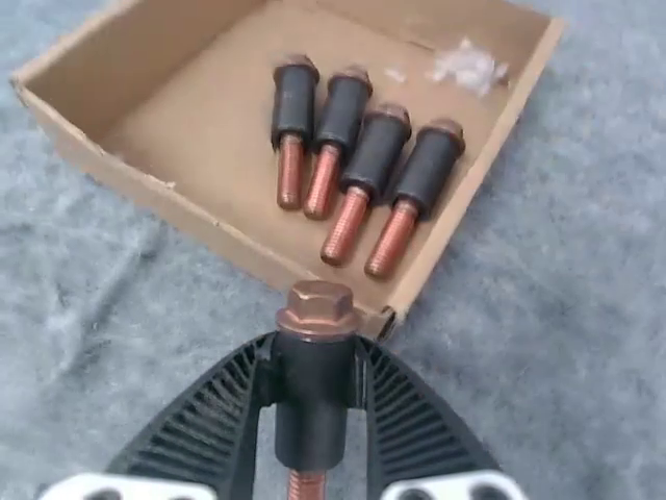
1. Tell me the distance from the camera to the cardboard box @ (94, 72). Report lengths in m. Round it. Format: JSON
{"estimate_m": 0.18}
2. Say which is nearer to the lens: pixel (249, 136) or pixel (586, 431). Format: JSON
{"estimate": "pixel (586, 431)"}
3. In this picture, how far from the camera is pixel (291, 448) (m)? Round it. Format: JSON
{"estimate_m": 0.12}
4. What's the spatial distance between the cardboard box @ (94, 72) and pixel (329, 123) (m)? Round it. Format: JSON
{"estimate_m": 0.09}
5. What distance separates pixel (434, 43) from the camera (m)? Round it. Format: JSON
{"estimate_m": 0.23}
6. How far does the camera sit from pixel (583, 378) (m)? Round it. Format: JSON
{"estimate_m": 0.16}
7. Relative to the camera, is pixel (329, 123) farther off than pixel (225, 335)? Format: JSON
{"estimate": true}
